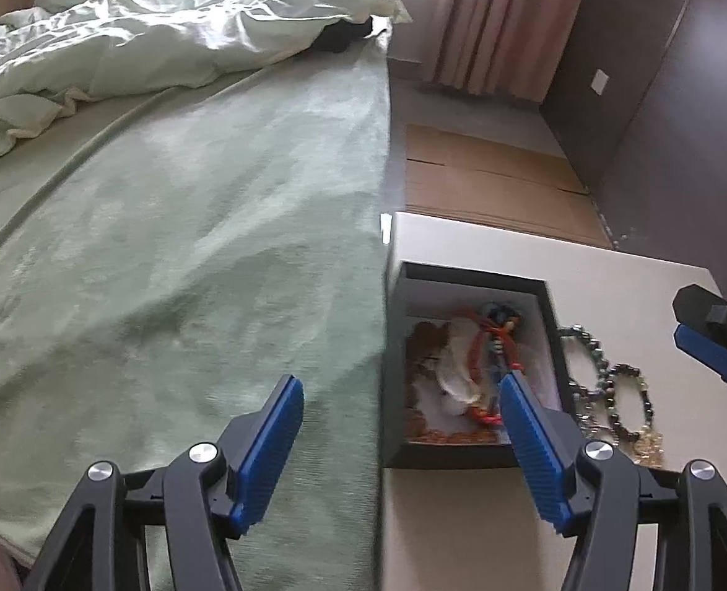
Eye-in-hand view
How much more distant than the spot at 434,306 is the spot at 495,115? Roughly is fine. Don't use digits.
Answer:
one hundred twenty centimetres
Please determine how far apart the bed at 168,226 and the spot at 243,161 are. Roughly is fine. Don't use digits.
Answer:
eleven centimetres
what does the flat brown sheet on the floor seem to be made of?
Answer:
it looks like it's made of cardboard.
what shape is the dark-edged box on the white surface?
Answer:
rectangular
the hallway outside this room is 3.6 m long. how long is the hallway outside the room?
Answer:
3.6 m
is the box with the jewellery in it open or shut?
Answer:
open
